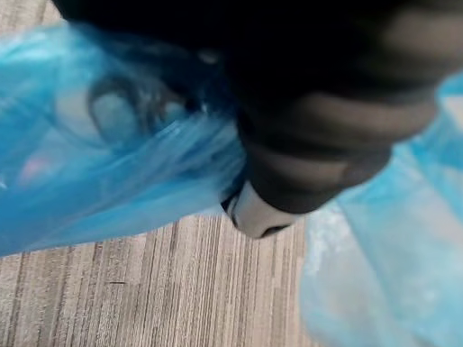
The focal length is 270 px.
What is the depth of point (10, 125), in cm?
7.5
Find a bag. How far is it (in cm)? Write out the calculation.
Position in the image: (51, 171)
Opposite edges: (54, 26), (88, 242)
Apparent size = √((88 − 54)² + (242 − 26)²) = 219 px
Real size ≈ 7.3 cm
Depth = focal length × real size / apparent size = 270 × 7.3 / 219 = 9.0 cm
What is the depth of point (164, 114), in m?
0.077
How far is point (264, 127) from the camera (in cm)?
6.2
